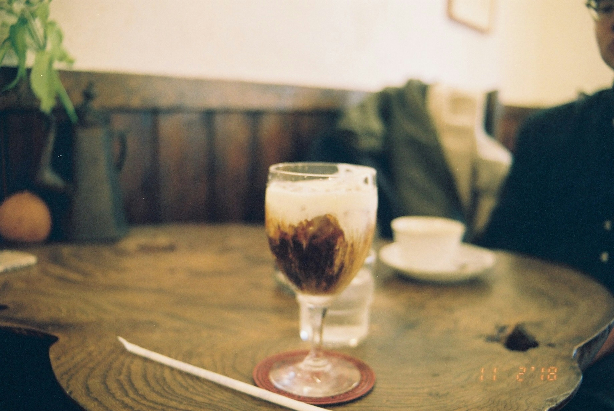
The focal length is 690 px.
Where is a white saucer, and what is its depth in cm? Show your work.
Pixel: (457, 270)
Opposite edges: (382, 260), (493, 264)
Span in the image = sqrt((493 - 382)**2 + (264 - 260)**2) = 111 px
True span ~ 13.0 cm
Depth = focal length * true span / span in the image = 690 * 13.0 / 111 = 80.8 cm
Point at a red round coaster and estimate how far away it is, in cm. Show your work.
Pixel: (315, 401)
Opposite edges: (253, 373), (373, 384)
Span in the image = sqrt((373 - 253)**2 + (384 - 373)**2) = 121 px
True span ~ 9.5 cm
Depth = focal length * true span / span in the image = 690 * 9.5 / 121 = 54.2 cm
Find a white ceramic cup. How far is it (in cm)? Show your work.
Pixel: (428, 241)
Opposite edges: (393, 232), (458, 248)
Span in the image = sqrt((458 - 393)**2 + (248 - 232)**2) = 67 px
True span ~ 7.6 cm
Depth = focal length * true span / span in the image = 690 * 7.6 / 67 = 78.3 cm
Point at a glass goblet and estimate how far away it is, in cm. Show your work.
Pixel: (320, 256)
Opposite edges: (314, 396), (322, 162)
Span in the image = sqrt((322 - 314)**2 + (396 - 162)**2) = 234 px
True span ~ 18.8 cm
Depth = focal length * true span / span in the image = 690 * 18.8 / 234 = 55.4 cm
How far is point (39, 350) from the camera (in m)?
0.658
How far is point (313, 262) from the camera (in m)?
0.551
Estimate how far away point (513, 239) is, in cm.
110.2
